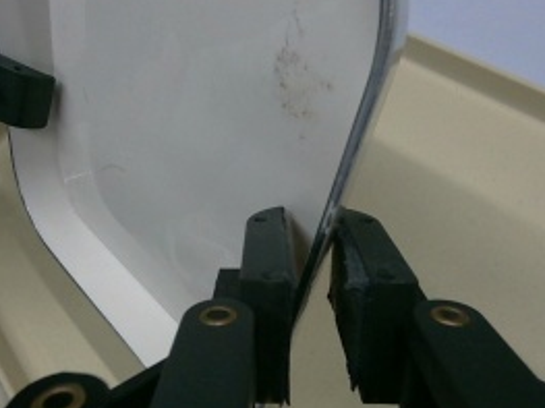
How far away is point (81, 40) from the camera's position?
0.16 metres

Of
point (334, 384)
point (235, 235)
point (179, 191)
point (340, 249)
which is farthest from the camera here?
point (334, 384)

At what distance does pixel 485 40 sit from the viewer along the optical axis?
0.25m

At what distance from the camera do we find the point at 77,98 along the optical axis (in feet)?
0.56

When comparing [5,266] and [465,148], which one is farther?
[5,266]

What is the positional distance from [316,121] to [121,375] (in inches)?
6.12

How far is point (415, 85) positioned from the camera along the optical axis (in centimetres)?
24.0

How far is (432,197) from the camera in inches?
8.04

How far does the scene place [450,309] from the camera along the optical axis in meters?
0.07

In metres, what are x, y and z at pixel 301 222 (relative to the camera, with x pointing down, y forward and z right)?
(0.004, 0.100, 0.006)

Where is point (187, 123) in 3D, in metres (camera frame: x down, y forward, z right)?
(-0.024, 0.133, -0.025)

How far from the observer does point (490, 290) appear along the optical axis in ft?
0.58

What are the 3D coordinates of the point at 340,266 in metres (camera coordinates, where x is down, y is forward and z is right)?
(0.013, 0.090, 0.014)

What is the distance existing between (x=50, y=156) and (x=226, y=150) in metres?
0.11

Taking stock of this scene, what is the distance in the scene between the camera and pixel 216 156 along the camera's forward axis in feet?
0.41

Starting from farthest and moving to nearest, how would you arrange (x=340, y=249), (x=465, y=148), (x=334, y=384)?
(x=465, y=148) → (x=334, y=384) → (x=340, y=249)

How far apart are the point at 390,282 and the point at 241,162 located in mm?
56

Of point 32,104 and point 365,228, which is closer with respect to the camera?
point 365,228

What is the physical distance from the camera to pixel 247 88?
0.11 m

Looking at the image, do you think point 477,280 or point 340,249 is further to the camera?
point 477,280

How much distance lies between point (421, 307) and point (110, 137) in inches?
5.27

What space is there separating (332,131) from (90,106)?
11.4 centimetres

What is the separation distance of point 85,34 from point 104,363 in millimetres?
137
